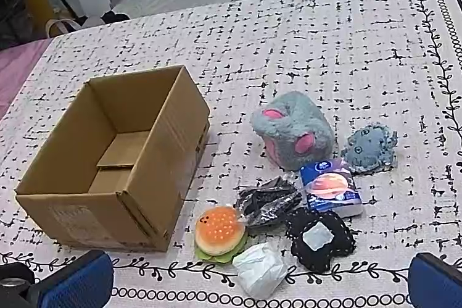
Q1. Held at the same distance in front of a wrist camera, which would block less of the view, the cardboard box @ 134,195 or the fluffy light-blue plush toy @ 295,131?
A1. the fluffy light-blue plush toy

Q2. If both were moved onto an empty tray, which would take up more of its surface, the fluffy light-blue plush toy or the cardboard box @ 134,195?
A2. the cardboard box

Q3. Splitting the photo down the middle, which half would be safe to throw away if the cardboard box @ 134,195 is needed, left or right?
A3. right

